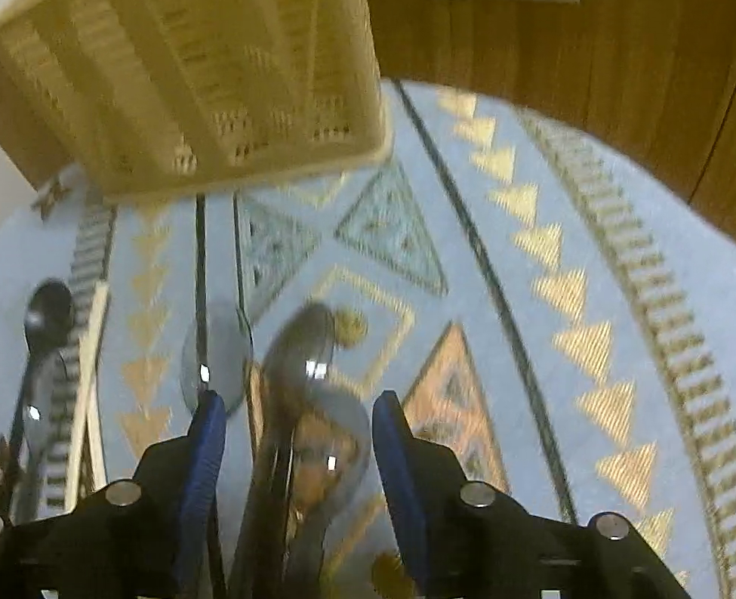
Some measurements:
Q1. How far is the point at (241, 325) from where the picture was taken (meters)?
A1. 0.207 m.

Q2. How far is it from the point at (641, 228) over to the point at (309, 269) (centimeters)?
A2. 16.9 cm.

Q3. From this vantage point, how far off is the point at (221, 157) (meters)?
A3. 0.234 m.

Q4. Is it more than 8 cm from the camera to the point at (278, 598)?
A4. Yes.

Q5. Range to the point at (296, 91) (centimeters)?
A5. 20.3 cm.

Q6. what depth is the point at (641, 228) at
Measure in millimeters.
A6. 204 mm.

